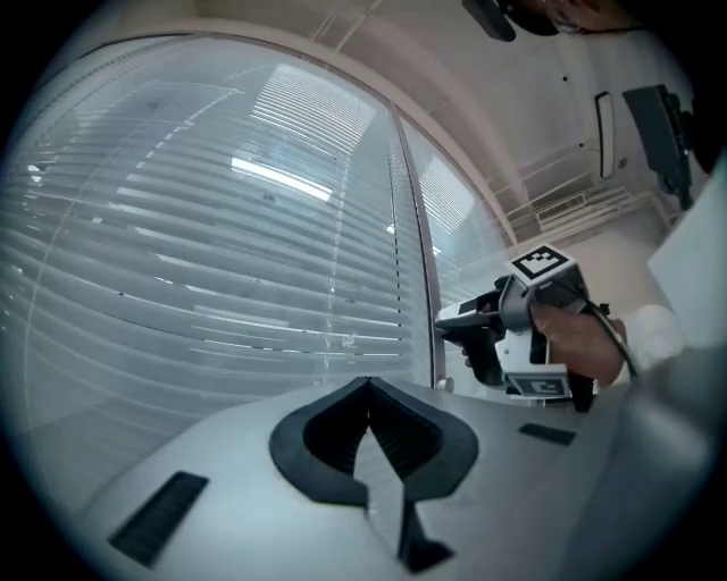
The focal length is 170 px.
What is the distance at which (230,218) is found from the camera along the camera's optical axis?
0.161 m

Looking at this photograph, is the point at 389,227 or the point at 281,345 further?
the point at 389,227

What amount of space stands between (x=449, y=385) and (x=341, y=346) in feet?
0.577

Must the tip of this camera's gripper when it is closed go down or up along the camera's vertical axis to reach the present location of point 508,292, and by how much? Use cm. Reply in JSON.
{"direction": "up", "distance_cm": 5.2}

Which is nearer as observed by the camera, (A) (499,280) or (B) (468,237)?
(A) (499,280)

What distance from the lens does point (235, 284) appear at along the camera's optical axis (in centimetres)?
15.4

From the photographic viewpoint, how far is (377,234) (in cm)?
29.1

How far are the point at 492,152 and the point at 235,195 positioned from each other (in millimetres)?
3302

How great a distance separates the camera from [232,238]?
0.525ft

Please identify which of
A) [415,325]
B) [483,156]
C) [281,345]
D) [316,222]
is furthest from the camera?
[483,156]

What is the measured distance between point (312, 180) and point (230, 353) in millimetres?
266

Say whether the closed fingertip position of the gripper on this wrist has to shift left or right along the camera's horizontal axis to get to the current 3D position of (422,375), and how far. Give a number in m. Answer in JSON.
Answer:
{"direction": "right", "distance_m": 0.082}

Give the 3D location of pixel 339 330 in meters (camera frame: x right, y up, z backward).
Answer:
(-0.032, -0.049, -0.207)

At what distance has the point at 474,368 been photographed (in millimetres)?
190

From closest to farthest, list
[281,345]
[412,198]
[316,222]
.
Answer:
1. [281,345]
2. [316,222]
3. [412,198]

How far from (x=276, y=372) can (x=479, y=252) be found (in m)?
0.786

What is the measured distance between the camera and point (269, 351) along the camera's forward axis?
157 millimetres

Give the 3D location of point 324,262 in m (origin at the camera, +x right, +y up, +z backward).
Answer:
(-0.053, 0.038, -0.220)

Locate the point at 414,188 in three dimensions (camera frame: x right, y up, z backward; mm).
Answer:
(121, 252, -376)

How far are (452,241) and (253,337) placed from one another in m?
0.547

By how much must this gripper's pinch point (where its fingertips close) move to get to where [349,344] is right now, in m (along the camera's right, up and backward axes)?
(-0.027, -0.014, -0.099)

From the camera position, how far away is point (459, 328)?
214 millimetres

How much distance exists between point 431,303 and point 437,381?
12.7 cm

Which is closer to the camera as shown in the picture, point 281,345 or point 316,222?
point 281,345

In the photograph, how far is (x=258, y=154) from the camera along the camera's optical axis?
197mm

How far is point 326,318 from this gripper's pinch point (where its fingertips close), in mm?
108

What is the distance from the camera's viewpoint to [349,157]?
0.310 metres
